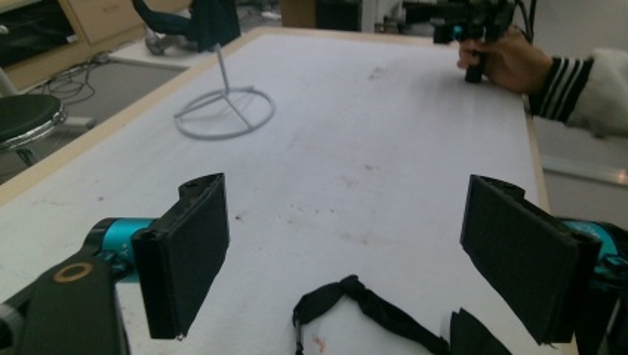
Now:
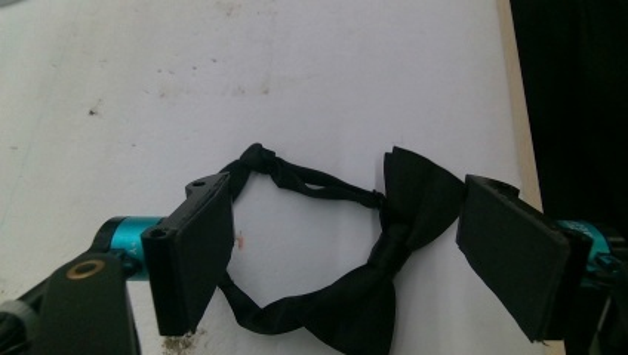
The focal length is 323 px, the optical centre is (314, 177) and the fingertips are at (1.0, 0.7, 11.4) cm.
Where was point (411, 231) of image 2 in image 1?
out of view
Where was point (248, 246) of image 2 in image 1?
[327, 351]
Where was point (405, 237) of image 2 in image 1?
out of view
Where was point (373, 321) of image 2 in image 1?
out of view
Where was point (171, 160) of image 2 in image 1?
[284, 267]
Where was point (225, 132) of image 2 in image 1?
[330, 260]
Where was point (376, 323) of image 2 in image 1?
out of view
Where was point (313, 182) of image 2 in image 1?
[393, 316]
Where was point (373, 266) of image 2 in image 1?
out of view
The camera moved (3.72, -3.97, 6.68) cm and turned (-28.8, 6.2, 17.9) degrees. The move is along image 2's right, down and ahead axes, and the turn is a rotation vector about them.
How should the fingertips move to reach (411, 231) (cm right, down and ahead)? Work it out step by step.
Same point in image 1: out of view, so can't triangulate
Depth by eye ≈ 15.4 cm
Right of the camera = (x - centre x) × depth / focal length = (411 - 314) × 15.4 / 323 = 4.6 cm
Down from the camera = (y - centre y) × depth / focal length = (231 - 177) × 15.4 / 323 = 2.6 cm
Offset = (right, down, depth) - fingertips = (4.6, 2.6, 15.4) - (1.0, 0.7, 11.4) = (3.6, 1.9, 4.0) cm
Would the fingertips close on that exact spot? no
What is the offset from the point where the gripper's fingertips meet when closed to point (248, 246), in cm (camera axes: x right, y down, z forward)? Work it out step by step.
Same point in image 1: (327, 351)
Lens distortion: small
Corrected for the turn = (327, 351) rotated by (28.8, -6.2, -17.9) degrees = (315, 171)
Parallax in y = 171 - 246 = -75 px
Pixels from centre = 171 - 177 = -6 px
Depth = (focal length × move down - pixels from centre × move ahead) / parallax = (323 × (-3.97) - (-6) × 6.68) / (-75) = (-1282.31 - (-40.08)) / (-75) = -1242.23 / (-75) = 16.6 cm
Right of the camera = (x - centre x) × depth / focal length = (248 - 314) × 16.6 / 323 = -3.4 cm
Down from the camera = (y - centre y) × depth / focal length = (246 - 177) × 16.6 / 323 = 3.5 cm
Offset = (right, down, depth) - fingertips = (-3.4, 3.5, 16.6) - (1.0, 0.7, 11.4) = (-4.4, 2.8, 5.2) cm
Would the fingertips close on that exact spot? no
